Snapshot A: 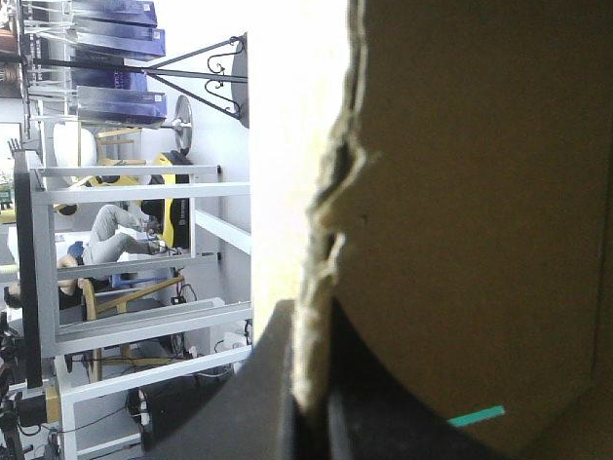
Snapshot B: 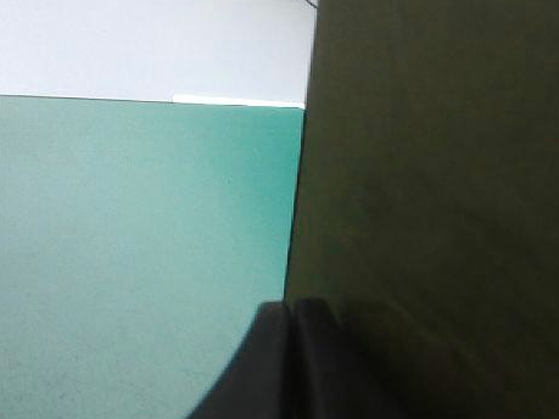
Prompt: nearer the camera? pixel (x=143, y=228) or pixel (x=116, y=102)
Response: pixel (x=143, y=228)

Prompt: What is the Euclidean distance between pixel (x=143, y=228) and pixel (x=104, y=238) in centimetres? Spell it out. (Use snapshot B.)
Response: five centimetres

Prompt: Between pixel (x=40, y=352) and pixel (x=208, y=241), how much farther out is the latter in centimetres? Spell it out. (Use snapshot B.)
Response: nineteen centimetres

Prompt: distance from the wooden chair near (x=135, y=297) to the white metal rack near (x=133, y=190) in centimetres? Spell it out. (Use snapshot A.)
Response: one hundred eighty-six centimetres

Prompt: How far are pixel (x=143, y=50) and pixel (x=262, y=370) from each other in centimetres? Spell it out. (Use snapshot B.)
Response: eighty centimetres

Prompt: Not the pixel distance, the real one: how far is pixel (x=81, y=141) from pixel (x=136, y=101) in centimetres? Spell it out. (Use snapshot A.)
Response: one hundred three centimetres

